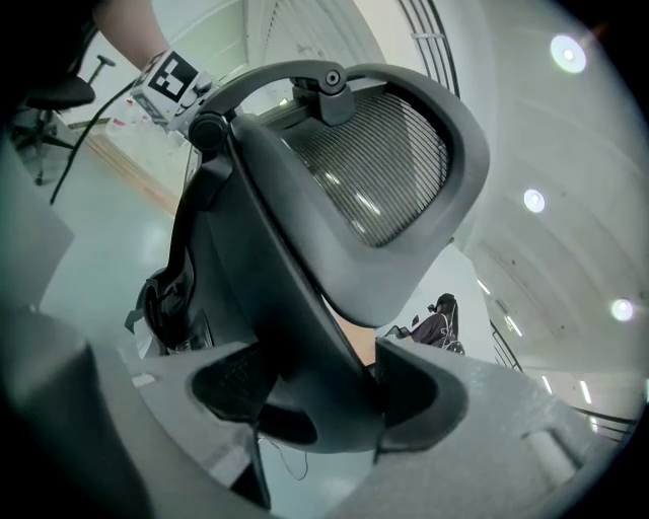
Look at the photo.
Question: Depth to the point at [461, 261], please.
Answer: Around 328.6cm.

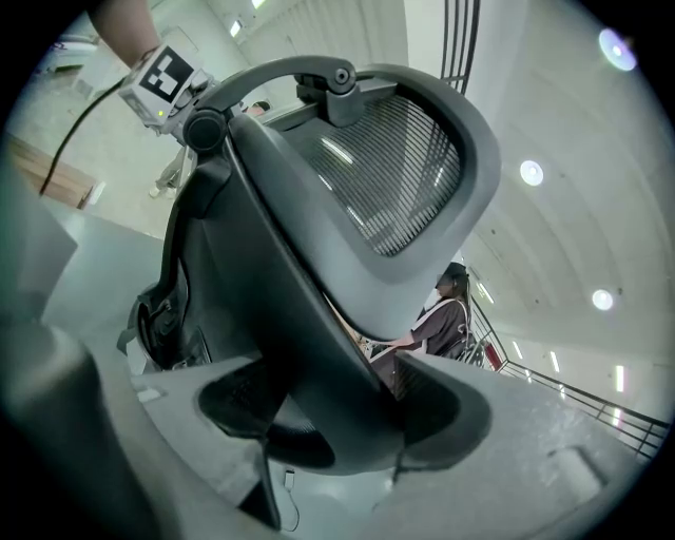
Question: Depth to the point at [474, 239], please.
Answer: Around 522.5cm.

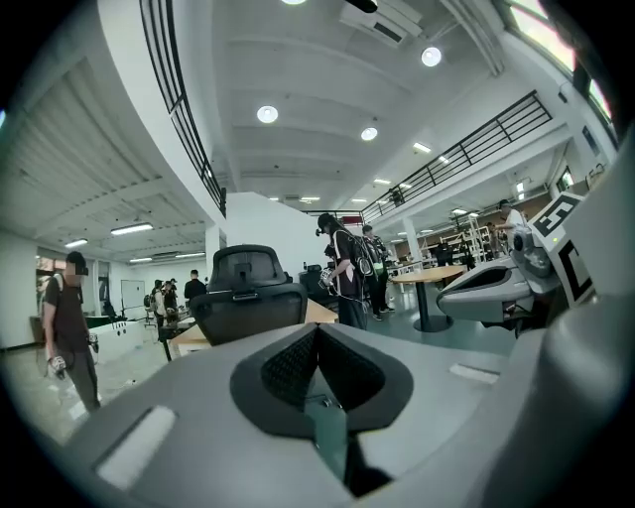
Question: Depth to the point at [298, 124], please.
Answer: Around 403.2cm.

